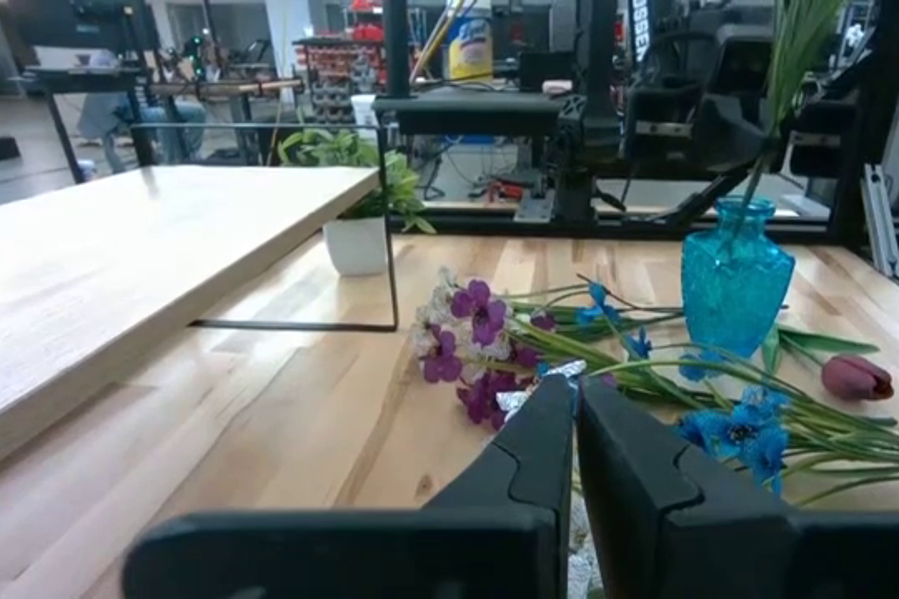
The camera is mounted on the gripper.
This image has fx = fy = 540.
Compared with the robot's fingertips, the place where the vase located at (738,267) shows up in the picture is higher.
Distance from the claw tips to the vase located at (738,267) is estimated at 346 millimeters.
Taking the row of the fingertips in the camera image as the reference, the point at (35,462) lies below it.
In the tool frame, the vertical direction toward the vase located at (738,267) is down.
